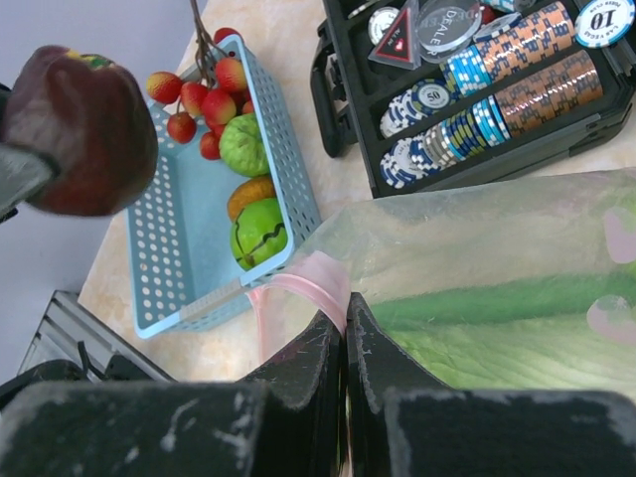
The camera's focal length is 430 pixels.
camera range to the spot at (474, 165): 33.1 centimetres
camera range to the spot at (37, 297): 71.0 centimetres
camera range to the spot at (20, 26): 59.9 centimetres
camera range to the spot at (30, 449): 3.2 centimetres
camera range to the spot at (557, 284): 25.4 centimetres
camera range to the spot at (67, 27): 63.7 centimetres
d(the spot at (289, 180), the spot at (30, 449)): 40.2 centimetres
